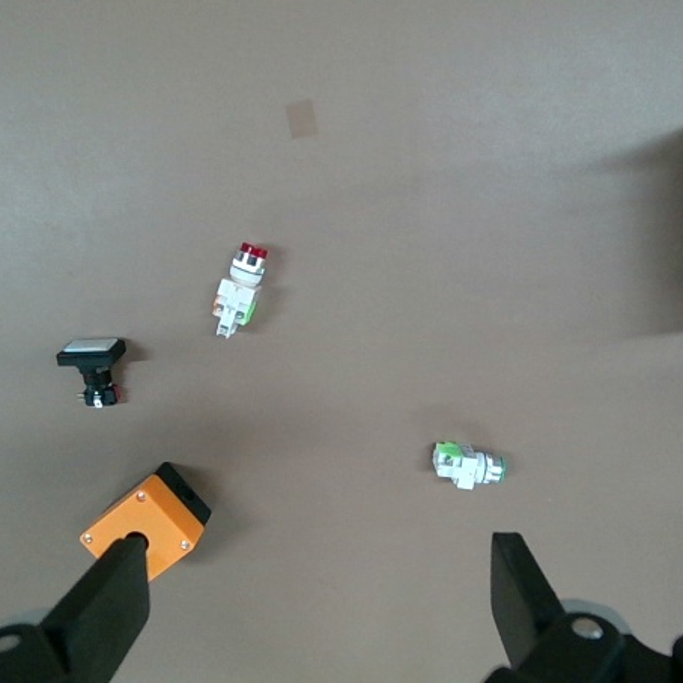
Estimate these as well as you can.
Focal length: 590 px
Drawing a vertical divider line midway between the black-and-white button seen at x=94, y=369 and the green-tipped button seen at x=471, y=468, which side of it is the black-and-white button seen at x=94, y=369 on, right or left?
Options: right | left

left

To give the black-and-white button seen at x=94, y=369 more sideways clearance from the green-tipped button seen at x=471, y=468, which way should the black-and-white button seen at x=94, y=369 be slid in the image, right or left?
Options: right | left

left

